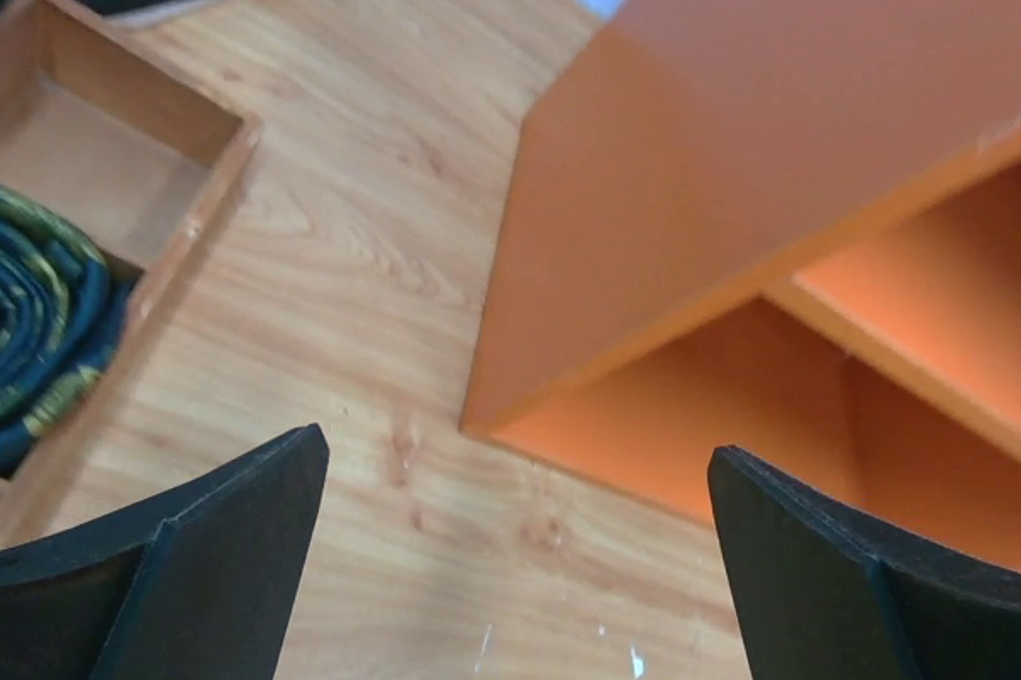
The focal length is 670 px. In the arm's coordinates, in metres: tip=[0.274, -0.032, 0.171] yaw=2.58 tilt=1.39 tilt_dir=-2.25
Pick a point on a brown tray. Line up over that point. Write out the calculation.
Brown tray: at (80, 121)
Where the gripper would land: (305, 567)
Error right in the picture ~ -0.131 m
Error up in the picture ~ 0.167 m
Picture right, in the arm's axes = (cos(yaw), sin(yaw)) = (cos(2.58), sin(2.58)) = (-0.846, 0.533)
Picture up, in the arm's axes = (-sin(yaw), cos(yaw)) = (-0.533, -0.846)
Move = error right * picture right + error up * picture up = -0.131 * (-0.846, 0.533) + 0.167 * (-0.533, -0.846) = (0.022, -0.211) m
Target = tip + move = (0.274, -0.032) + (0.022, -0.211) = (0.296, -0.243) m
Length of the move = sqrt(0.022**2 + (-0.211)**2) = 0.212 m
Lined up before moving (within 0.02 m)? 0.212 >= 0.02, so no
